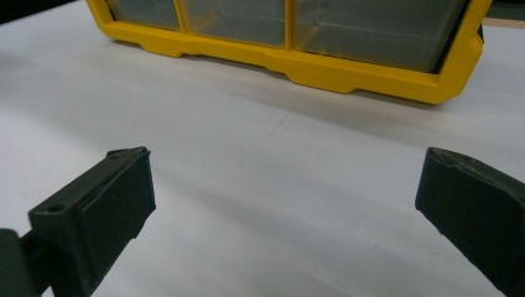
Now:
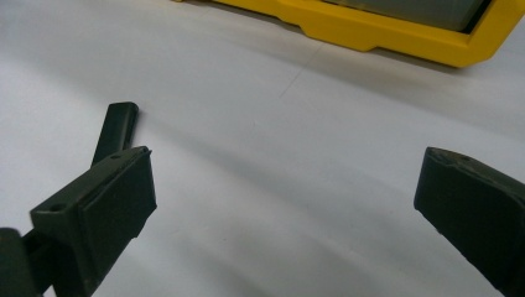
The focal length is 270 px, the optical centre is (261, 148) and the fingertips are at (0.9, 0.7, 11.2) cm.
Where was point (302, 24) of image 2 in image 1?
[288, 72]
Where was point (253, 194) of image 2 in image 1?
[240, 232]
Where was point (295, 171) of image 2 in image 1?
[282, 208]
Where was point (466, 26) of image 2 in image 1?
[434, 68]
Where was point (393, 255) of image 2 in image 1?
[382, 289]
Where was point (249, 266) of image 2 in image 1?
out of view
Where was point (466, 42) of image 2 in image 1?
[435, 82]
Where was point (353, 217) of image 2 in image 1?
[341, 251]
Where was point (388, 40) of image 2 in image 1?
[367, 82]
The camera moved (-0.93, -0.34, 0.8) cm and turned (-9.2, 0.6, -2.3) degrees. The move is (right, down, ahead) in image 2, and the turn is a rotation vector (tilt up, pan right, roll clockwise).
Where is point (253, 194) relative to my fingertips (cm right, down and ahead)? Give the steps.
Match in image 1: (240, 232)
Lens distortion: small
Corrected for the turn = (240, 232) rotated by (9.2, -0.6, 2.3) degrees = (236, 185)
Disparity in x = 236 - 253 = -17 px
Pixels from centre = 236 - 261 = -25 px
Depth = (focal length * move right - pixels from centre * move ahead) / disparity = (270 * (-0.93) - (-25) * 0.8) / (-17) = (-251.1 - (-20)) / (-17) = -231.1 / (-17) = 13.6 cm
Right of the camera = (x - centre x) * depth / focal length = (253 - 261) * 13.6 / 270 = -0.4 cm
Down from the camera = (y - centre y) * depth / focal length = (194 - 148) * 13.6 / 270 = 2.3 cm
From the fingertips = (right, down, depth) - fingertips = (-0.4, 2.3, 13.6) - (0.9, 0.7, 11.2) = (-1.3, 1.6, 2.4) cm
Between the fingers? no
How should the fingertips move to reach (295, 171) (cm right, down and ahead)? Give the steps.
Match in image 1: (282, 208)
Lens distortion: small
Corrected for the turn = (282, 208) rotated by (9.2, -0.6, 2.3) degrees = (277, 164)
Disparity in x = 277 - 295 = -18 px
Pixels from centre = 277 - 261 = 16 px
Depth = (focal length * move right - pixels from centre * move ahead) / disparity = (270 * (-0.93) - 16 * 0.8) / (-18) = (-251.1 - 12.8) / (-18) = -263.9 / (-18) = 14.7 cm
Right of the camera = (x - centre x) * depth / focal length = (295 - 261) * 14.7 / 270 = 1.9 cm
Down from the camera = (y - centre y) * depth / focal length = (171 - 148) * 14.7 / 270 = 1.3 cm
From the fingertips = (right, down, depth) - fingertips = (1.9, 1.3, 14.7) - (0.9, 0.7, 11.2) = (1.0, 0.6, 3.5) cm
Between the fingers? no
